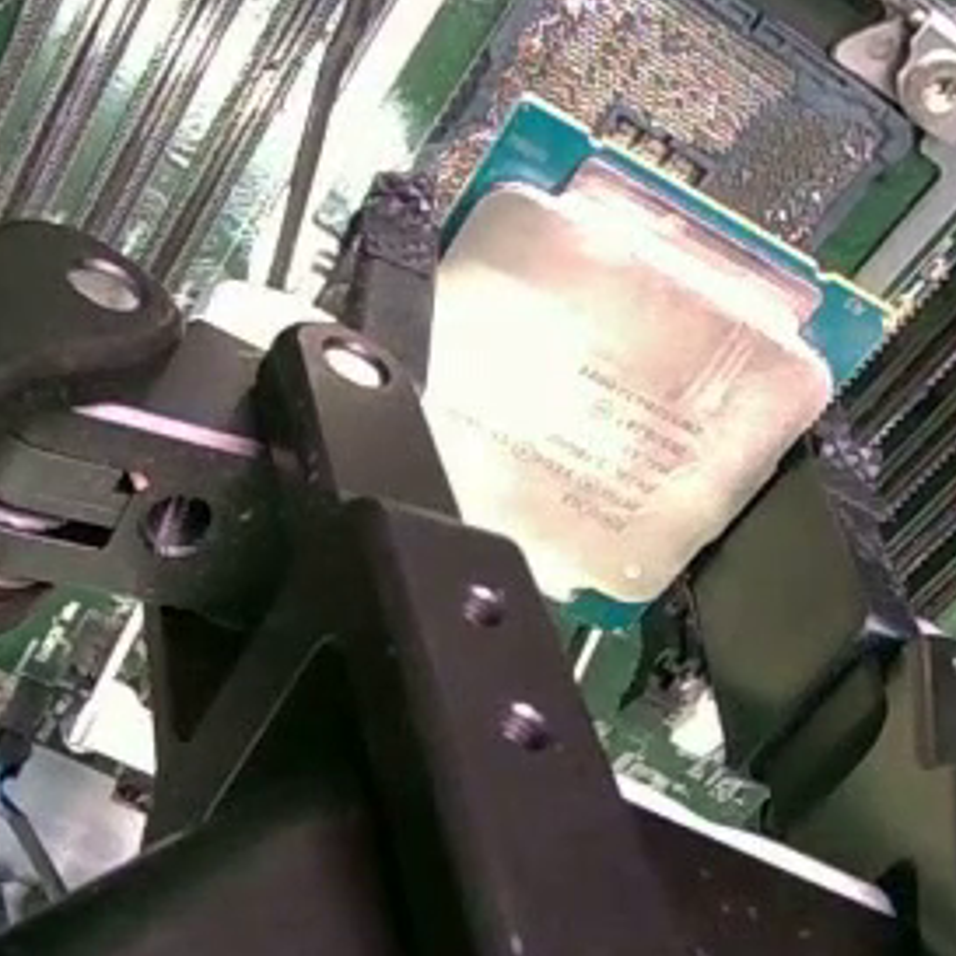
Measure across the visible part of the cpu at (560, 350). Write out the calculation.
Real size ≈ 4.2 cm
Endpoints: (437, 272), (764, 481)
Size in pixels = √((764 − 437)² + (481 − 272)²) = 388 px
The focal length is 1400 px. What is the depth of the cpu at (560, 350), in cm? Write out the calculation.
Depth = focal length × real size ÷ size in pixels = 1400 × 4.2 ÷ 388 = 15.2 cm
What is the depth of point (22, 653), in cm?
23.7
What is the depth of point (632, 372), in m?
0.14
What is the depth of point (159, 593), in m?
0.11
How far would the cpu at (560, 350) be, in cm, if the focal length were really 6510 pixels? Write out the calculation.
Depth = focal length × real size ÷ size in pixels = 6510 × 4.2 ÷ 388 = 70.5 cm
